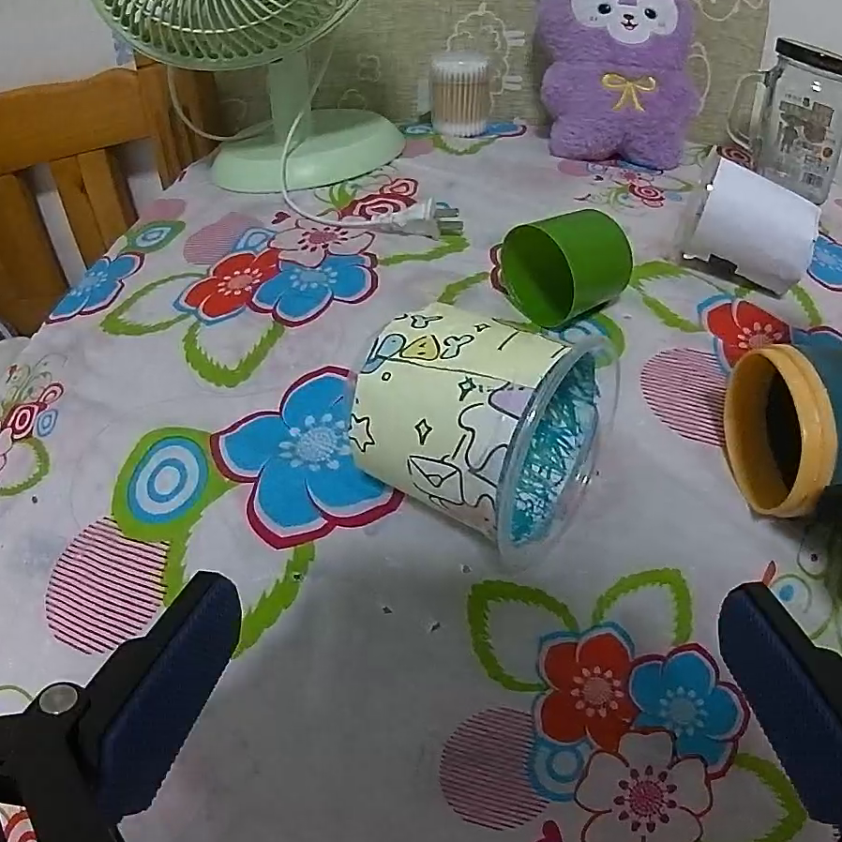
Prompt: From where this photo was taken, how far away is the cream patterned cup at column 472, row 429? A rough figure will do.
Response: 16 centimetres from the camera.

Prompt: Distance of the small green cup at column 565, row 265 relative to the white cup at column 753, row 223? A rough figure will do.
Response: Straight line: 12 centimetres.

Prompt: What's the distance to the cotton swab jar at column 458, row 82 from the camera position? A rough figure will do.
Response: 46 centimetres from the camera.

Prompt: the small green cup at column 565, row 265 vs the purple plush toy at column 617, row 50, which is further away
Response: That would be the purple plush toy.

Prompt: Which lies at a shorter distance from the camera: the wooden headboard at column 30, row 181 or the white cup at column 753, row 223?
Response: Pretty sure it's the white cup.

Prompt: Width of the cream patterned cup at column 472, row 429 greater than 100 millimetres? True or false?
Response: false

